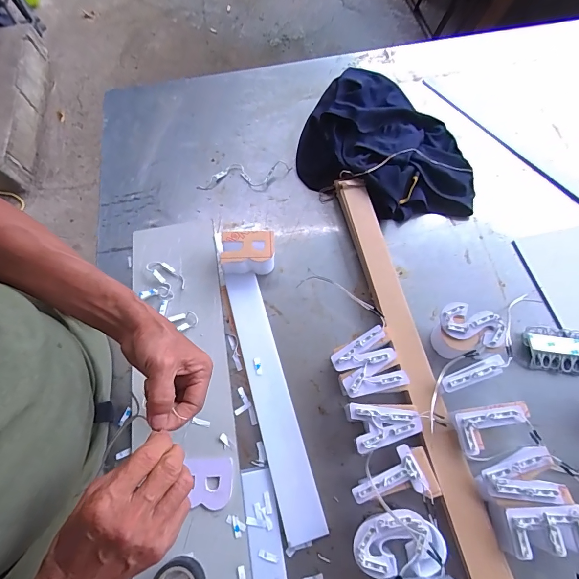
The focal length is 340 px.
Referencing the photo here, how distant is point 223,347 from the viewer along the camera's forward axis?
51.3 centimetres

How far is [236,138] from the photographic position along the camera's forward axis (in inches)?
26.73

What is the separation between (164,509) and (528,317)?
536 millimetres

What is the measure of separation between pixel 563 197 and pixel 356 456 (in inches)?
22.22

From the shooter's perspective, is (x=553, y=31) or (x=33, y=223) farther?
(x=553, y=31)

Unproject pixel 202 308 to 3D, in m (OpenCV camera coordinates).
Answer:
(-0.136, 0.030, 0.537)

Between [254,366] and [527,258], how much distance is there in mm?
476

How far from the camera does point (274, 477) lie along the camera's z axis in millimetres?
441

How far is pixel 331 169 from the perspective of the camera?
0.606 metres

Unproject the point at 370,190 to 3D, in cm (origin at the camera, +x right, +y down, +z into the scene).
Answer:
(13.5, -16.4, 57.4)

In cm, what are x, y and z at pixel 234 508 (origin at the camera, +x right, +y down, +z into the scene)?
(-6.8, 27.2, 42.7)

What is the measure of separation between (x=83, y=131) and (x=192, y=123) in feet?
4.646

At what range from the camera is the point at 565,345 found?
480 millimetres

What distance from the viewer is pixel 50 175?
5.311 feet

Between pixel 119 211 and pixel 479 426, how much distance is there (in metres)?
0.649

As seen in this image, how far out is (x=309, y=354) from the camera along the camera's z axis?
1.669 feet

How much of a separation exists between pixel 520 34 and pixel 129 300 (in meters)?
0.974

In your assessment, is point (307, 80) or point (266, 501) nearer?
point (266, 501)

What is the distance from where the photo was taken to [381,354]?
1.498 feet

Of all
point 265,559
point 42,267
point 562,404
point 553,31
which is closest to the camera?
point 42,267

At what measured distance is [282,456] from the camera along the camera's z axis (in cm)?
45.2

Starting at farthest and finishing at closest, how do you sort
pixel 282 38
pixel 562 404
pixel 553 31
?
pixel 282 38 > pixel 553 31 > pixel 562 404

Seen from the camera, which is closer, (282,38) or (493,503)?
(493,503)
